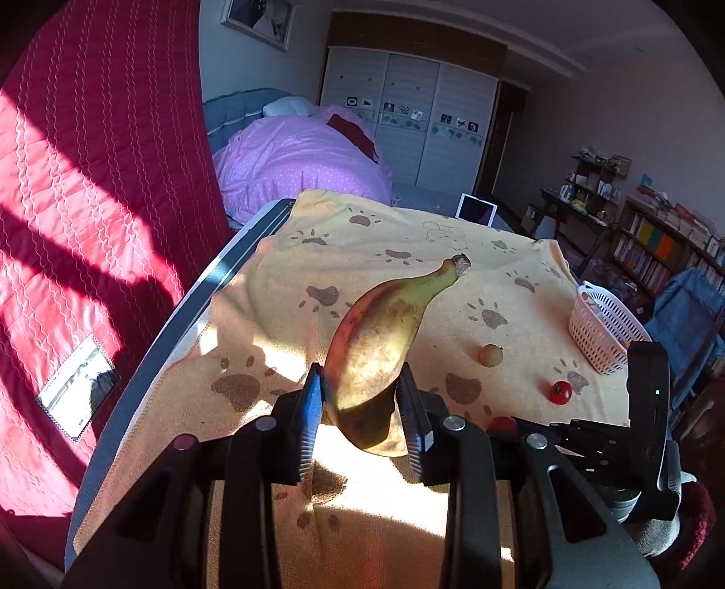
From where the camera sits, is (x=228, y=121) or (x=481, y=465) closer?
(x=481, y=465)

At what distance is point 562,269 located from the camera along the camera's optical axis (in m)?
0.547

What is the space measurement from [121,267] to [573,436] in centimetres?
95.3

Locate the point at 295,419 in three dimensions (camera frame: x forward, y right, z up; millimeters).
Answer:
(79, -20, -37)

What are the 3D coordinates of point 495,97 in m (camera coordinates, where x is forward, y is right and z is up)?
(2.724, 1.843, 2.741)

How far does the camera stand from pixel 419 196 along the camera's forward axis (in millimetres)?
2203

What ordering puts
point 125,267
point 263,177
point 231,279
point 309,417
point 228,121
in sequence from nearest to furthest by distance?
point 309,417 < point 231,279 < point 125,267 < point 263,177 < point 228,121

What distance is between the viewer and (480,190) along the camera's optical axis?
4867mm

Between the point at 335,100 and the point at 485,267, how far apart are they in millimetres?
3771

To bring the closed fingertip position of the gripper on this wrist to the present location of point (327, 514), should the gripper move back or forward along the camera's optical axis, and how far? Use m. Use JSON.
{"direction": "forward", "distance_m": 0.022}

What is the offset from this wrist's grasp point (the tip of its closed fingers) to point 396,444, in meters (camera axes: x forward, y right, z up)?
(-0.018, 0.017, -0.030)

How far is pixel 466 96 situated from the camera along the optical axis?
2812mm

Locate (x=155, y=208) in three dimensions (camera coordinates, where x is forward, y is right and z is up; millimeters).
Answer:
(670, -644, 286)

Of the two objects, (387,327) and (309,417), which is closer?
(309,417)

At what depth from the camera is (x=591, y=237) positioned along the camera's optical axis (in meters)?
2.177

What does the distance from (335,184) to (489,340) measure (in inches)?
36.03

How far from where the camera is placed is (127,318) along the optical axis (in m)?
0.581

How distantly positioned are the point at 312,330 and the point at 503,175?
568.1cm

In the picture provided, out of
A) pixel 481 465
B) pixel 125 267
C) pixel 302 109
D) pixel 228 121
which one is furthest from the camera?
pixel 302 109

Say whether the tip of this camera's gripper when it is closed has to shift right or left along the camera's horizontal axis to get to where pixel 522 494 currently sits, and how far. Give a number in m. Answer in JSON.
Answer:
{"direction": "right", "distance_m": 0.042}

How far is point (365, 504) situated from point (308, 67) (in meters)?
3.685

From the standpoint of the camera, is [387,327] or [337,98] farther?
[337,98]

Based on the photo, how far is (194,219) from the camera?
2.819 feet

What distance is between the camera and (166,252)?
74.0cm

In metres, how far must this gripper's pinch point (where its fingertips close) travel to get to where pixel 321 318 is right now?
0.190

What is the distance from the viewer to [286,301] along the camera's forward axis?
327mm

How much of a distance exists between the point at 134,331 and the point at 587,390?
3.342 feet
